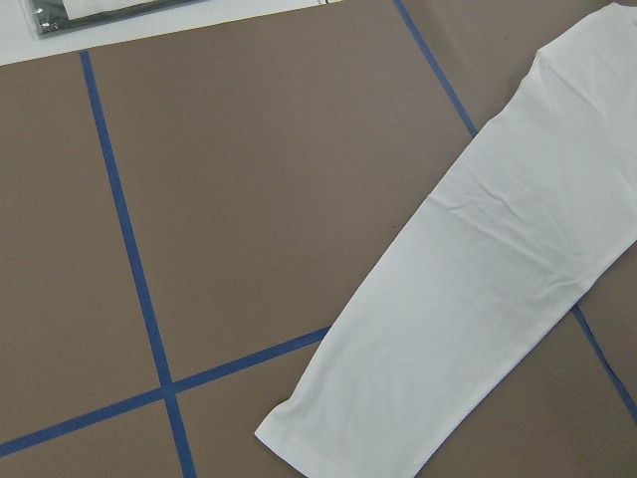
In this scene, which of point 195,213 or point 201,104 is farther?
point 201,104

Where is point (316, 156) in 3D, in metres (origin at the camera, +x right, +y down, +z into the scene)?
(-0.003, -0.094, 0.510)

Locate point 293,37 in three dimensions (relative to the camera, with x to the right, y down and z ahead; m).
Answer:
(-0.032, -0.253, 0.573)

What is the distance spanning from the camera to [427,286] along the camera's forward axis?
465mm

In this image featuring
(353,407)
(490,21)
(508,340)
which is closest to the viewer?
(353,407)

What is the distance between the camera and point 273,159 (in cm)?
50.2

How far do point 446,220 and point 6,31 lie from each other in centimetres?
65.9

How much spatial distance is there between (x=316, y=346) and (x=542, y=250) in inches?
10.44

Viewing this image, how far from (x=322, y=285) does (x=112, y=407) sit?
8.38 inches

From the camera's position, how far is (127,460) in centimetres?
37.8

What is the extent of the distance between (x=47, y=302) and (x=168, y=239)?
11.9 cm

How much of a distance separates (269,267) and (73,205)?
0.666ft

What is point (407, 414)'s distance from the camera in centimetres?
41.5

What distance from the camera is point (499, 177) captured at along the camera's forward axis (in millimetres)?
525

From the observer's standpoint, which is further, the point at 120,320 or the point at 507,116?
the point at 507,116

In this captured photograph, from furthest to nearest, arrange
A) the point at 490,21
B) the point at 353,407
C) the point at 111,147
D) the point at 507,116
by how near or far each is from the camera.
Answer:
the point at 490,21, the point at 507,116, the point at 111,147, the point at 353,407

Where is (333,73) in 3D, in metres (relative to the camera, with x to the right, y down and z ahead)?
(0.018, -0.203, 0.558)

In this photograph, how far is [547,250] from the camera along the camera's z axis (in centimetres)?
49.5

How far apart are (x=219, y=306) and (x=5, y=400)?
190 mm

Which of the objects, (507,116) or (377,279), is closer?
(377,279)

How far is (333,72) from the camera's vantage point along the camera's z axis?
559 millimetres

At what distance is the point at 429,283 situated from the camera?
466 millimetres

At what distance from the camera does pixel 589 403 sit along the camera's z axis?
0.437m
